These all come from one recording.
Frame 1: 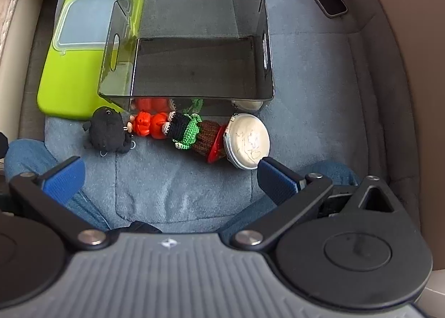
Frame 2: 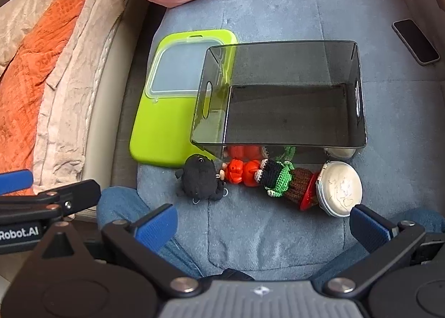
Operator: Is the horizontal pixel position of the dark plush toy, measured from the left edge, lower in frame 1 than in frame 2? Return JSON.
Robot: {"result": "yes"}
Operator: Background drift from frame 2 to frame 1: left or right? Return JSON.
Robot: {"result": "left"}
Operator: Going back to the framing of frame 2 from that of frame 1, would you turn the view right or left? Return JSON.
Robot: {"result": "left"}
